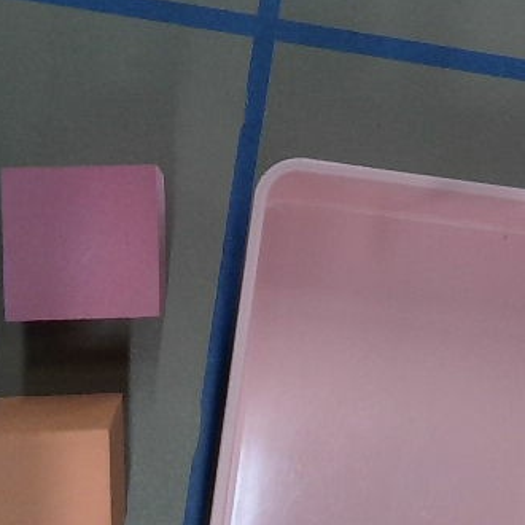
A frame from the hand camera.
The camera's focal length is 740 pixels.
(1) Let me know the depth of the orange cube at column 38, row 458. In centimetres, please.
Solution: 28.7 cm
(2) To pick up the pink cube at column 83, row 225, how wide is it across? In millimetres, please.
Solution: 61 mm
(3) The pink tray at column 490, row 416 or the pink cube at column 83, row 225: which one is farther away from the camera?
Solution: the pink tray
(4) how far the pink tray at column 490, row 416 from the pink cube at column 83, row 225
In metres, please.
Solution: 0.215 m
